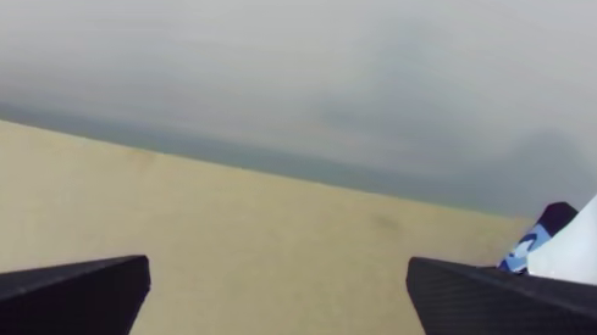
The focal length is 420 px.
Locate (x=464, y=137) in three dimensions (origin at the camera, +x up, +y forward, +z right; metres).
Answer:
(0.041, 0.536, 0.225)

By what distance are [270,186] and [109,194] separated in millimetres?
191

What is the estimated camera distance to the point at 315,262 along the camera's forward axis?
406 mm

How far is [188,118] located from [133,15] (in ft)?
0.60

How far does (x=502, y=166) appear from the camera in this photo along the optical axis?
0.55 meters

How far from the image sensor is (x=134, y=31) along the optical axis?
0.54 metres

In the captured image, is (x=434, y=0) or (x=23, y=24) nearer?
(x=434, y=0)

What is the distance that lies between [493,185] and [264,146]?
352mm

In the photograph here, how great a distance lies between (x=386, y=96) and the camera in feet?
1.72

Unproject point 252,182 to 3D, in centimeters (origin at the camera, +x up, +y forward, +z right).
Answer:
(-1.7, 48.1, -5.3)

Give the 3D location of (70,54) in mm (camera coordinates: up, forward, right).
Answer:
(185, 593, -370)

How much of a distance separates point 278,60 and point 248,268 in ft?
0.89

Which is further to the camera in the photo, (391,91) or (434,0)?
(391,91)

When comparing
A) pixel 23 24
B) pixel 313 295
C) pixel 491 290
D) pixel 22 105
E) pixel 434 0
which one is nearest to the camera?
pixel 491 290

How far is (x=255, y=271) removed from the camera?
1.301ft

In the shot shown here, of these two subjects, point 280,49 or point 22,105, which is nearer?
point 280,49

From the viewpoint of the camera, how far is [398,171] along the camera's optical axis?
602 mm

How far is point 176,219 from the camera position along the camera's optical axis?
43.7 cm

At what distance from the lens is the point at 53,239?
15.95 inches

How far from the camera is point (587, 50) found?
404 millimetres

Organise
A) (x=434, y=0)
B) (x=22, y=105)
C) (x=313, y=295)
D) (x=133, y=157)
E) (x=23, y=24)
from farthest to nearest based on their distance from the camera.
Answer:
(x=22, y=105) > (x=23, y=24) > (x=133, y=157) > (x=434, y=0) > (x=313, y=295)

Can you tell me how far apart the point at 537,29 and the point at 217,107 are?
44.5 cm

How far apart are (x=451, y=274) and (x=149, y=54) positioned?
568 millimetres
